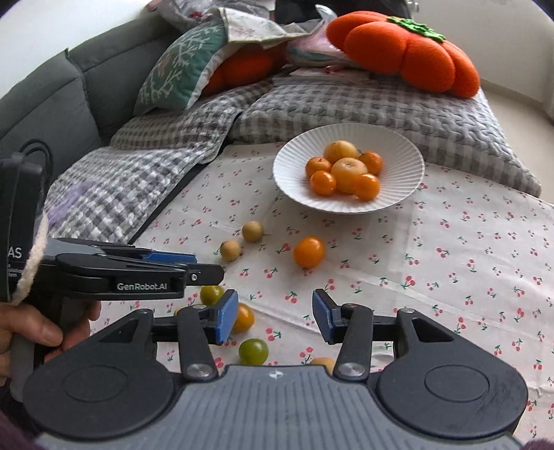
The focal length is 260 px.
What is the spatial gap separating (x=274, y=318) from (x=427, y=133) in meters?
0.358

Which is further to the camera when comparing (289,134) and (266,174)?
(289,134)

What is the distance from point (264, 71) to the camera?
59.6 centimetres

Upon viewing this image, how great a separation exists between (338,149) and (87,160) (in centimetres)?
71.2

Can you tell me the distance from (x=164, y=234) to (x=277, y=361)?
0.879 feet

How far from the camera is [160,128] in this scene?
0.579 meters

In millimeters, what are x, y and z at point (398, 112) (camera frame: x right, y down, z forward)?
(207, -206, 363)

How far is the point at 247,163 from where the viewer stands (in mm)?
451

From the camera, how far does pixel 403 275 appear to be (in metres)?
0.252

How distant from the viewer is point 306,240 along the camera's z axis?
282mm

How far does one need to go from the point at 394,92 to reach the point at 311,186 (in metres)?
0.297

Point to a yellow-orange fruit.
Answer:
[243,317]

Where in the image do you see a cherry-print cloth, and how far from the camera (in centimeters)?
(450, 262), 24.7 centimeters

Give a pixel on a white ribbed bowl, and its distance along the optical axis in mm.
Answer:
(405,162), 318 mm

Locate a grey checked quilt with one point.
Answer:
[346,103]

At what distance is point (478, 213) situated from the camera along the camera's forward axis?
0.906ft

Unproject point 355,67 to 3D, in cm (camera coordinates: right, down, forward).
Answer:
(19.5, -40.7, 50.9)

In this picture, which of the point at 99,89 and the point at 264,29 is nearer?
the point at 264,29

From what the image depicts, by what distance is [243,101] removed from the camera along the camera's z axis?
0.549 meters

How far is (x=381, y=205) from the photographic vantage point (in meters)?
0.274

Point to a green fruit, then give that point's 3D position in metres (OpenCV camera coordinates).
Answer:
[253, 351], at (-0.020, 0.107, 0.220)

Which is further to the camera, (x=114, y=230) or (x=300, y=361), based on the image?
(x=114, y=230)

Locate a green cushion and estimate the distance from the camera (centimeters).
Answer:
[180,65], 48.8 centimeters
